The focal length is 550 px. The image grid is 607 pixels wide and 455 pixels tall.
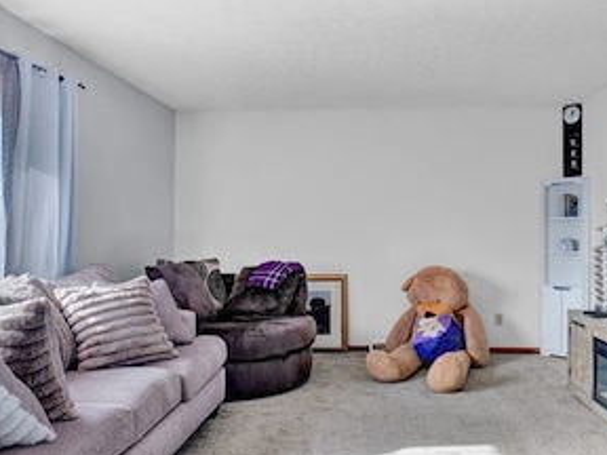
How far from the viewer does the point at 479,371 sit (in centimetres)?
445

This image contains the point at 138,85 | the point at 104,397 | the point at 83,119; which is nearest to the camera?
the point at 104,397

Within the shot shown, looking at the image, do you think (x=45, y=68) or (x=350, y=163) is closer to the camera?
(x=45, y=68)

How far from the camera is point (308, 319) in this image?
4413 mm

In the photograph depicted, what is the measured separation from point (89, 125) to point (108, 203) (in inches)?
23.7

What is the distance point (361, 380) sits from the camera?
4317 mm

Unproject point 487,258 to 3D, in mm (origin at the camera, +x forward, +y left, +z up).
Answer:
(5181, -1799, -301)

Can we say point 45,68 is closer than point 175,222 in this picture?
Yes

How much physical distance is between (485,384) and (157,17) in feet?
10.9

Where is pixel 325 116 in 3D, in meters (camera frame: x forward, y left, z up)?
(5.49, -0.25, 1.08)

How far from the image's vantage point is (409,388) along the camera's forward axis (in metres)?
4.05

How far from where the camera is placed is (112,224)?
14.7 feet

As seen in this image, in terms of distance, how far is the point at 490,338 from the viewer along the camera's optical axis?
5.14m

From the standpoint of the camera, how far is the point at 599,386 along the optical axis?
10.7ft

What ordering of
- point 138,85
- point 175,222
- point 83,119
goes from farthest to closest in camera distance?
point 175,222, point 138,85, point 83,119

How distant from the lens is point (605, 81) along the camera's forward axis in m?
4.22

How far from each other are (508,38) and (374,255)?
8.40 feet

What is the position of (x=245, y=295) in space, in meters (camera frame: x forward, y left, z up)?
(4.54, 0.44, -0.56)

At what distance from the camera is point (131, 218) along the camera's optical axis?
15.8ft

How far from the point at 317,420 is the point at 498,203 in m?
2.90

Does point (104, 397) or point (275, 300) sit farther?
point (275, 300)

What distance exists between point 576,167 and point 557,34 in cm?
201

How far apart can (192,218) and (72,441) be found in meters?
3.86
